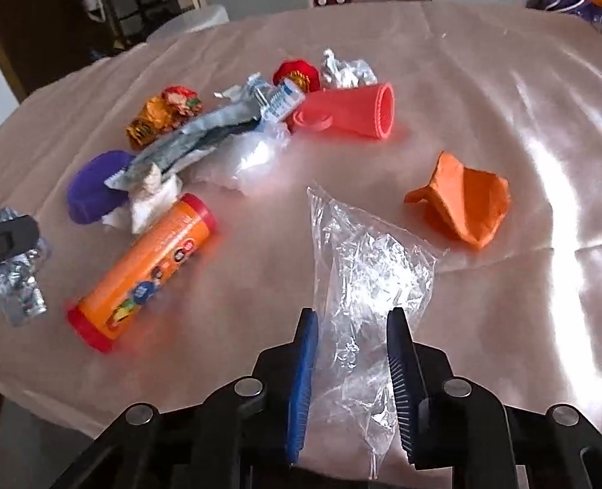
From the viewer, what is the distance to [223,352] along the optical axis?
158mm

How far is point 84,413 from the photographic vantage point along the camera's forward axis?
0.500 ft

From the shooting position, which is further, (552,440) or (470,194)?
(470,194)

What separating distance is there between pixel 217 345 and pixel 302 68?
205 millimetres

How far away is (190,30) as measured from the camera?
1.039 meters

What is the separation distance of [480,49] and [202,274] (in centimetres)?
32.2

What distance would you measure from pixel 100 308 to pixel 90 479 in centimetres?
12.3

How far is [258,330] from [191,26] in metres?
1.270

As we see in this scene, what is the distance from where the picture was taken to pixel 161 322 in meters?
0.175

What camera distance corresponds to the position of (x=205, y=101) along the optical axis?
1.021 feet

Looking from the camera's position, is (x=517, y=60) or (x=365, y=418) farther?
(x=517, y=60)

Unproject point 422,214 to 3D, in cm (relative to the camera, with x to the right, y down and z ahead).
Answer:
(6.3, -1.6, 18.1)

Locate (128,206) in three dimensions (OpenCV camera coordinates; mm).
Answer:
(-117, -25, 224)

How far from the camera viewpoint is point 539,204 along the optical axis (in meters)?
0.165

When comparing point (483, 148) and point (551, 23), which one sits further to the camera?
point (551, 23)

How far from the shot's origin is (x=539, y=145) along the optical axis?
192 mm

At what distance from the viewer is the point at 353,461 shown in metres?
0.122
